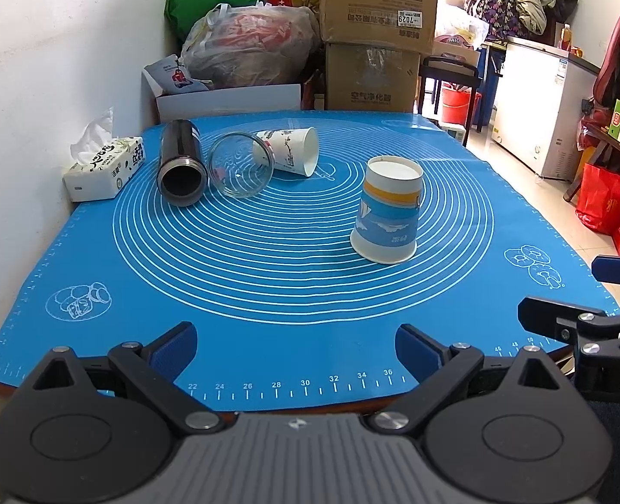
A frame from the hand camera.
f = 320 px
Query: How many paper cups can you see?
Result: Two paper cups.
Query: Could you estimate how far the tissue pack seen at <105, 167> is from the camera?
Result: 37.5 cm
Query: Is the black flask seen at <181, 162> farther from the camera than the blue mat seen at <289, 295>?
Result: Yep
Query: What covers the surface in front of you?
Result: A blue mat printed with white circles and ruler markings covers it.
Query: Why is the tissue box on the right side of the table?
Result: It's actually on the left side.
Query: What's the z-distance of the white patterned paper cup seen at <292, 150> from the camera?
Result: 40.9 cm
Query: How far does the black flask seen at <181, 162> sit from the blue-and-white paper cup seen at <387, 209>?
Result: 24.2 cm
